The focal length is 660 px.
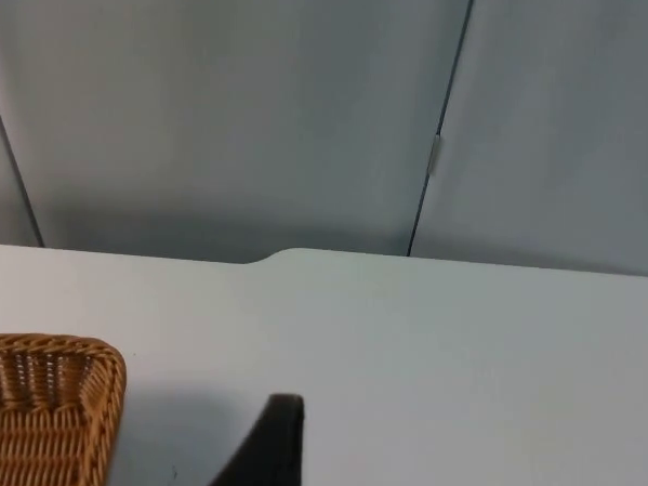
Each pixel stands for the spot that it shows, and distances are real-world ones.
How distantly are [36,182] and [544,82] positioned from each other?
19.99 inches

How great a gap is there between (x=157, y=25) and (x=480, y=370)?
41.4 centimetres

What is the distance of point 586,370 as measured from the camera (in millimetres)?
607

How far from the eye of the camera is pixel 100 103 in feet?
2.043

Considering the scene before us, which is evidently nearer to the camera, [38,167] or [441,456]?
[441,456]

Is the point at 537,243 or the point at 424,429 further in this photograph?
the point at 537,243

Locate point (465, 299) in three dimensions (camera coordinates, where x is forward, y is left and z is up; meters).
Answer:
(0.663, -0.143, -0.057)

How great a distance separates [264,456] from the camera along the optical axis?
9.1 centimetres

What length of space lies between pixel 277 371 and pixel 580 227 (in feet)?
1.187

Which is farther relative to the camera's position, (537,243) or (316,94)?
(537,243)

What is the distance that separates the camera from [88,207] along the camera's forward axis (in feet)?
2.338

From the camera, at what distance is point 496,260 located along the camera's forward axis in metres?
0.745

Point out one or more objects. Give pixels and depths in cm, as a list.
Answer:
- basket (44, 415): 52.0 cm

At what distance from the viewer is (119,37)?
1.891 feet

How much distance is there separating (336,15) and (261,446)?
511mm

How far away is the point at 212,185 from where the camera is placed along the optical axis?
0.686 m

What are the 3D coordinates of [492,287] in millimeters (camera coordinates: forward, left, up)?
(678, -174, -46)

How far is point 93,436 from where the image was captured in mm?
458
